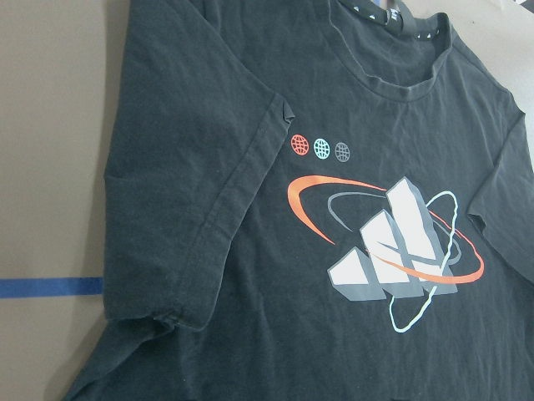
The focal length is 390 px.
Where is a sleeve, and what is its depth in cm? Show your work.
Position in the image: (201, 129)
Endpoints: (108, 154), (264, 178)
Size in pixels = sqrt((264 - 108)**2 + (178 - 154)**2) = 158 px
Actual size ~ 10.9 cm
Depth = focal length * actual size / size in pixels = 390 * 10.9 / 158 = 26.9 cm
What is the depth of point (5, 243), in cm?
20.5
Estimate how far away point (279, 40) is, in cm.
32.3
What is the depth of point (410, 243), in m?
0.37
